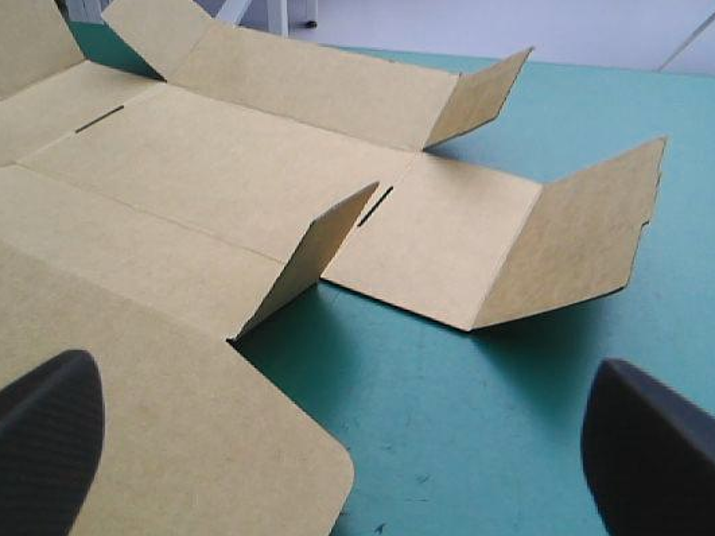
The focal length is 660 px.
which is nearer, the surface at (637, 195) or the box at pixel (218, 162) Pretty sure it's the surface at (637, 195).
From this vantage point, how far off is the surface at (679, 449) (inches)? Estimated at 4 inches.
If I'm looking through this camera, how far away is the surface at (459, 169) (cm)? 54 centimetres.
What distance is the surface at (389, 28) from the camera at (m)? It's roughly 2.51 metres from the lens.
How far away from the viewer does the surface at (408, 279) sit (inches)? The camera is 17 inches from the surface at (408, 279).
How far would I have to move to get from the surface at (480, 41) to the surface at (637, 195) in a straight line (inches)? About 88 inches apart.
